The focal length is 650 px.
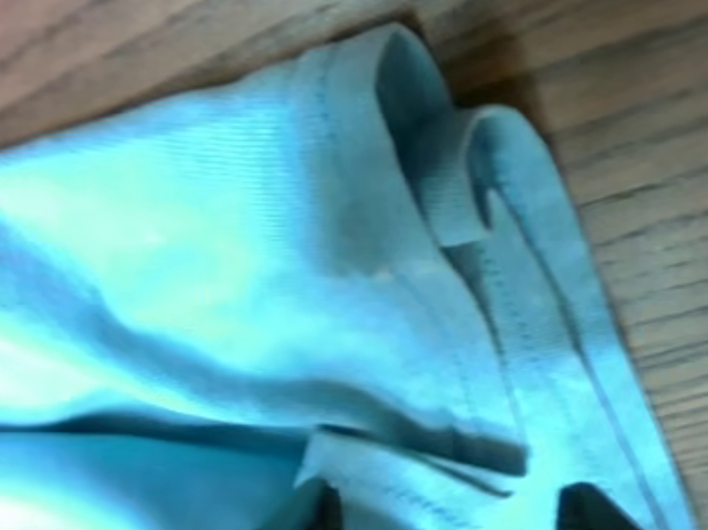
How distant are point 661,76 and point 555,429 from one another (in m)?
0.08

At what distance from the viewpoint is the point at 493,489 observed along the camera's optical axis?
0.503ft

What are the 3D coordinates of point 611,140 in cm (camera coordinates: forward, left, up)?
(11.2, -4.6, 2.3)

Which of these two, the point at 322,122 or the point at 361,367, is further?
the point at 361,367

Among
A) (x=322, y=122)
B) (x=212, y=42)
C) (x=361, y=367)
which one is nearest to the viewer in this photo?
(x=322, y=122)

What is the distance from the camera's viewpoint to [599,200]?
0.12 metres

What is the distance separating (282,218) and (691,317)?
0.09m

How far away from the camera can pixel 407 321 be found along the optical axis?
124 mm

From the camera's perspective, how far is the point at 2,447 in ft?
0.57

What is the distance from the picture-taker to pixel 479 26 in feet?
0.35

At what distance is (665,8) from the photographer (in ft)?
0.32

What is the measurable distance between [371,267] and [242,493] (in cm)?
8.4

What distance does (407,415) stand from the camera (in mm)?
146

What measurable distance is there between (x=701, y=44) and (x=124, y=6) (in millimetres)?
97

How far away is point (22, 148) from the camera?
0.13 m

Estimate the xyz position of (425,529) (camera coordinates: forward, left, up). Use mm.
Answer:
(159, -18, -66)

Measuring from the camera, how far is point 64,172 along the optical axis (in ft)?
0.41

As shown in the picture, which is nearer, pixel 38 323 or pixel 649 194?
pixel 649 194

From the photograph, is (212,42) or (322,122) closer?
(322,122)

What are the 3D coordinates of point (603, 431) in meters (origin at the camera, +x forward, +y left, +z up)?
(0.146, -0.059, -0.040)

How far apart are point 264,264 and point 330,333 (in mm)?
22

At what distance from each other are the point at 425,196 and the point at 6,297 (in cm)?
9.0

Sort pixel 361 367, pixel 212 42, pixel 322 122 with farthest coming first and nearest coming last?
pixel 361 367 → pixel 212 42 → pixel 322 122
